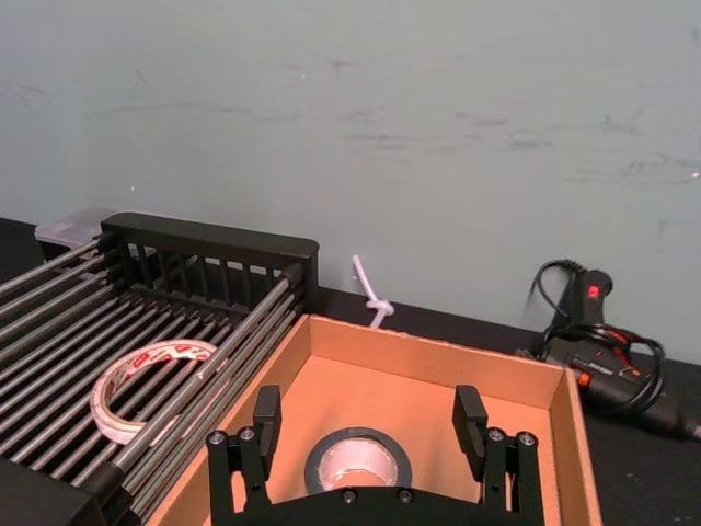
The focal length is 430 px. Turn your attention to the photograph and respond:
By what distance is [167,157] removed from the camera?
47.4 cm

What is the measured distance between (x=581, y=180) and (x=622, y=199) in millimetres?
35

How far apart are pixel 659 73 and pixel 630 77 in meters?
0.02

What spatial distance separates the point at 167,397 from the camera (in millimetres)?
309

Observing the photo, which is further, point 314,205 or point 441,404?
point 314,205

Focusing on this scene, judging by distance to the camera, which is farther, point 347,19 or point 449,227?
point 449,227

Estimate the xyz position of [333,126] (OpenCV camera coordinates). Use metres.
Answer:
(-0.018, -0.129, 0.388)

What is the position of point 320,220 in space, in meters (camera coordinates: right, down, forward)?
(-0.033, -0.049, 0.437)

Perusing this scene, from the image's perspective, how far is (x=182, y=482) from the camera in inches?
8.52

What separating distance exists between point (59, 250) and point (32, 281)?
0.510ft

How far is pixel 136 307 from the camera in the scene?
1.335 feet

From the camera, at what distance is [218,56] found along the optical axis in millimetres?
400

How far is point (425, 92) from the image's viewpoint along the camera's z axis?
348 mm

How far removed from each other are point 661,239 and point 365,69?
10.73 inches

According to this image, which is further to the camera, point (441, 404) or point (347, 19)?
point (347, 19)

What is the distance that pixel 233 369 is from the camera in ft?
0.86

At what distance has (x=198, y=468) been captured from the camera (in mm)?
226
